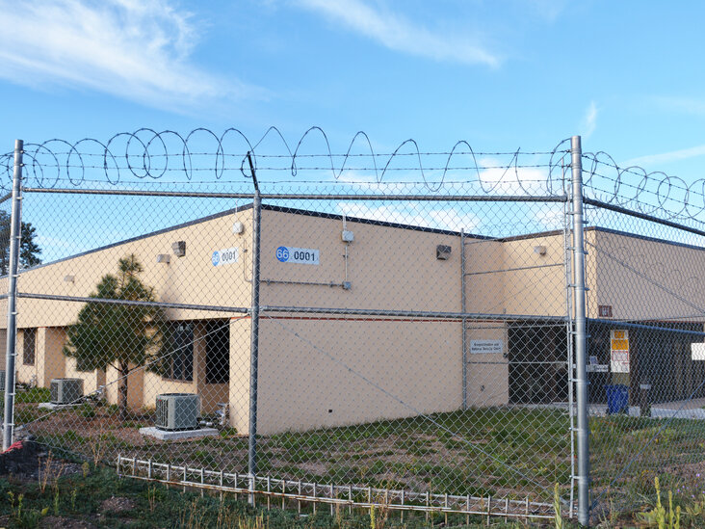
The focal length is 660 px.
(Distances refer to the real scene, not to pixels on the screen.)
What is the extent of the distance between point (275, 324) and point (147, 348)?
132 inches

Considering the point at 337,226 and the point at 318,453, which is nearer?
the point at 318,453

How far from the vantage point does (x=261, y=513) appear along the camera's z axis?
17.0 ft

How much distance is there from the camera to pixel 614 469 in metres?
8.32

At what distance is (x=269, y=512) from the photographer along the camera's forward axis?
5.43 metres

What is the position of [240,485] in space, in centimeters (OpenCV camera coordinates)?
(-118, 233, 705)

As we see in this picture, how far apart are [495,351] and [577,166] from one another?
12.2m

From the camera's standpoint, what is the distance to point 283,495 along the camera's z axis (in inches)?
226

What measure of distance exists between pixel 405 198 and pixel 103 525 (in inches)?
140

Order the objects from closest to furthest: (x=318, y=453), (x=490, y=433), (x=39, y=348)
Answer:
1. (x=318, y=453)
2. (x=490, y=433)
3. (x=39, y=348)

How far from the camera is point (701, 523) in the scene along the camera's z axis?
5214 mm

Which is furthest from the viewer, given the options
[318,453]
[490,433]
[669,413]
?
[669,413]

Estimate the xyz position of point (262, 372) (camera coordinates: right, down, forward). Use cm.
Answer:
(-175, 210, 1293)

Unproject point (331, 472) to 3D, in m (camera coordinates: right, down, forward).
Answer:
(-0.27, 2.72, 8.69)

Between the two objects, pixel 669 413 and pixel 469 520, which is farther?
pixel 669 413

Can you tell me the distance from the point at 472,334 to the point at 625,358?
379 cm

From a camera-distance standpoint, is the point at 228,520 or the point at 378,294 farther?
the point at 378,294

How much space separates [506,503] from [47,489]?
3.89 meters

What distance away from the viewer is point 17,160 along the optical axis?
740cm

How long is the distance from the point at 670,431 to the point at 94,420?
11.0 meters

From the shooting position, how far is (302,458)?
395 inches

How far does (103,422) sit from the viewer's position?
1372 cm

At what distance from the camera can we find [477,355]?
16882mm
